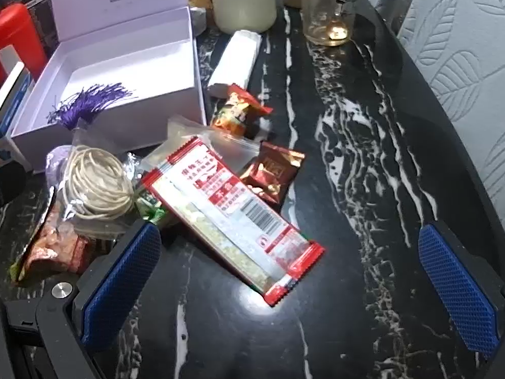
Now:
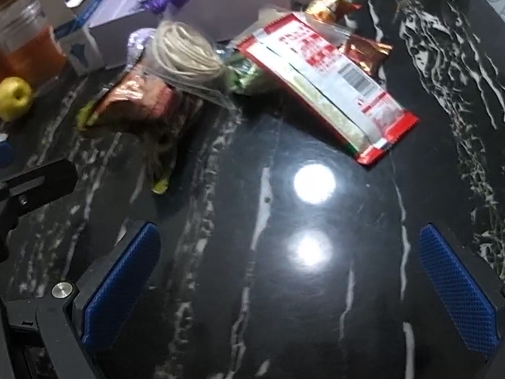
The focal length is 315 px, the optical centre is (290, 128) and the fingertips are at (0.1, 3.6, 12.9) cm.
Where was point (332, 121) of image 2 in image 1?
[236, 264]
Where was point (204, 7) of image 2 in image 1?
[114, 120]
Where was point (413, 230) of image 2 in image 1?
[315, 364]
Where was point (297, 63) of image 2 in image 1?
[199, 201]
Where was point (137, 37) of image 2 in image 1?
[53, 158]
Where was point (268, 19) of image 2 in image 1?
[174, 142]
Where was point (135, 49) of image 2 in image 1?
[52, 174]
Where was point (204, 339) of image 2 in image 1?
out of view
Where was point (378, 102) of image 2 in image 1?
[282, 239]
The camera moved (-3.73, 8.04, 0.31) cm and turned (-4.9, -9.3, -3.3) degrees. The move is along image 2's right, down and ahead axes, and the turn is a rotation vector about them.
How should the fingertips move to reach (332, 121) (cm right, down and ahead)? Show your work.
Same point in image 1: (236, 264)
Lens distortion: too large to triangulate
Depth ≈ 21.1 cm
Right of the camera = (x − centre x) × depth / focal length = (332 − 290) × 21.1 / 315 = 2.8 cm
Down from the camera = (y − centre y) × depth / focal length = (121 − 128) × 21.1 / 315 = -0.5 cm
From the fingertips = (right, down, depth) − fingertips = (2.8, -0.5, 21.1) − (0.1, 3.6, 12.9) = (2.7, -4.1, 8.2) cm
If I closed now, would that point be between the fingertips? no
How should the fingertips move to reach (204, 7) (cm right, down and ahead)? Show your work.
Same point in image 1: (114, 120)
Lens distortion: too large to triangulate
Depth ≈ 29.0 cm
Right of the camera ≈ -8.6 cm
Down from the camera ≈ -12.2 cm
From the fingertips = (right, down, depth) − fingertips = (-8.6, -12.2, 29.0) − (0.1, 3.6, 12.9) = (-8.7, -15.8, 16.1) cm
If I closed now, would that point be between the fingertips? no
